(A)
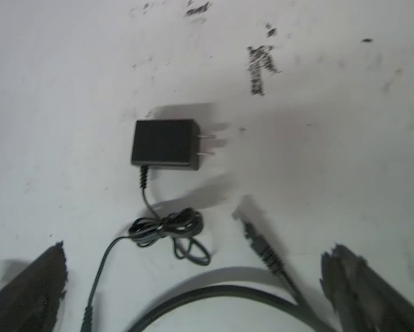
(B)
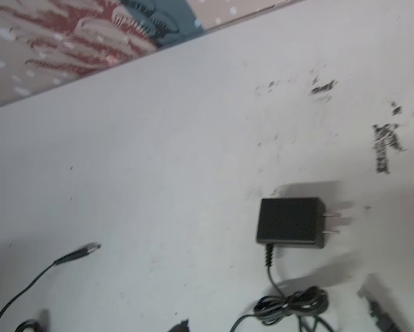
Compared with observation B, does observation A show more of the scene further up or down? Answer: Down.
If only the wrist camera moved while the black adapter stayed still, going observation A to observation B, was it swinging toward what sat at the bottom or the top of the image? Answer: The top.
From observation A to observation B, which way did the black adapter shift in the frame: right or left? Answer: Right.
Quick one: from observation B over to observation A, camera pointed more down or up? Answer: Down.
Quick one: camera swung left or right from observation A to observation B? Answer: Left.
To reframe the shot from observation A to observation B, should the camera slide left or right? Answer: Left.
